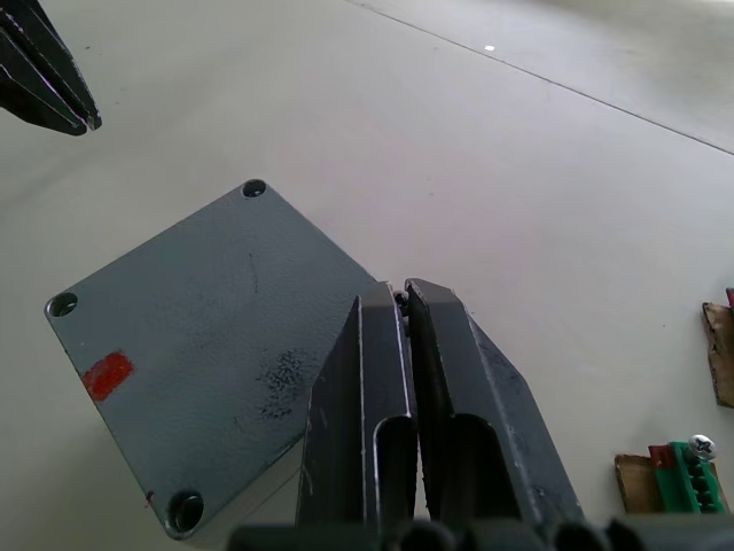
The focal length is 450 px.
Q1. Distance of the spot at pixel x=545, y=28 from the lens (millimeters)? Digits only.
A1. 295

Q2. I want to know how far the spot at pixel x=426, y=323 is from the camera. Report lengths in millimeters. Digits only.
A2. 84

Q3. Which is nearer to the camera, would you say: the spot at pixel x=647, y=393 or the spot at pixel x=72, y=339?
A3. spot at pixel x=72, y=339

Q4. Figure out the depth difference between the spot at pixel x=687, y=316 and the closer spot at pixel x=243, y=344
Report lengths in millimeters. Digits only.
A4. 54

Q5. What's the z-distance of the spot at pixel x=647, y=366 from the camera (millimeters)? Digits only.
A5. 155

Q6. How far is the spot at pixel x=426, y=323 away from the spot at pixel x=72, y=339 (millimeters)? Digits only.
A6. 93

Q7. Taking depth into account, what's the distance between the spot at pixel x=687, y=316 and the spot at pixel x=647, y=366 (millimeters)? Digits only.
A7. 29

